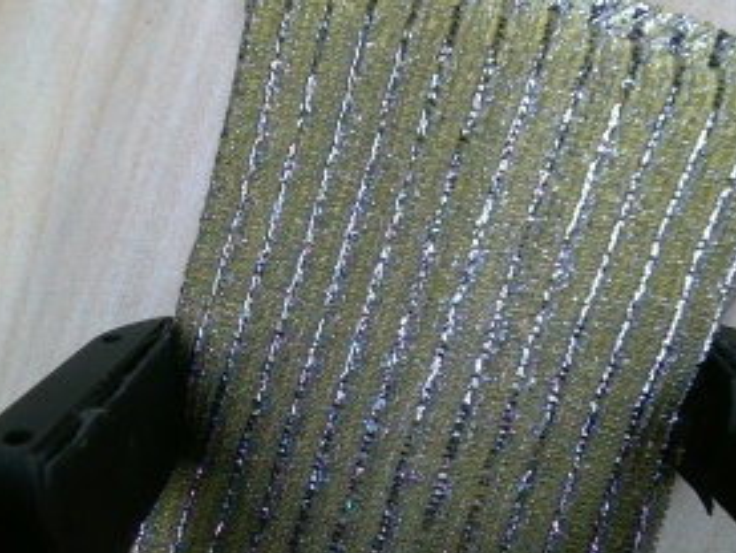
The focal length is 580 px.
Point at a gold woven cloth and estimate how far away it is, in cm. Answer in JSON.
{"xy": [508, 166], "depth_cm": 7.9}
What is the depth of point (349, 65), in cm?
8.2
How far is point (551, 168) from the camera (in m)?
0.079
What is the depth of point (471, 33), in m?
0.079
